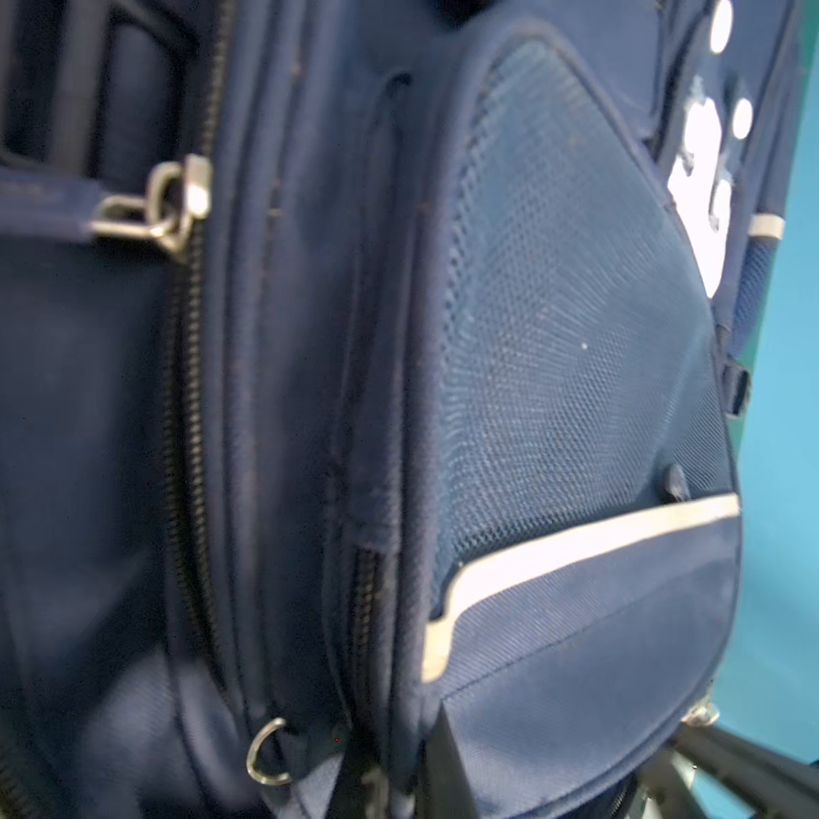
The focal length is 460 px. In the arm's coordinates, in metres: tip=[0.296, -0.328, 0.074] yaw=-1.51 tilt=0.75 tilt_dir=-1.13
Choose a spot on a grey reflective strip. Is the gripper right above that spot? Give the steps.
Grey reflective strip: pixel (557, 544)
Where the gripper would land: (399, 685)
Error right in the picture ~ 0.042 m
Error up in the picture ~ 0.019 m
Picture right, in the arm's axes = (cos(yaw), sin(yaw)) = (cos(-1.51), sin(-1.51)) = (0.061, -0.998)
Picture up, in the arm's axes = (-sin(yaw), cos(yaw)) = (0.998, 0.061)
Move = error right * picture right + error up * picture up = 0.042 * (0.061, -0.998) + 0.019 * (0.998, 0.061) = (0.022, -0.041) m
Target = tip + move = (0.296, -0.328) + (0.022, -0.041) = (0.318, -0.369) m
Length of the move = sqrt(0.022**2 + (-0.041)**2) = 0.047 m
Lined up (within 0.02 m)? 0.047 >= 0.02, so no
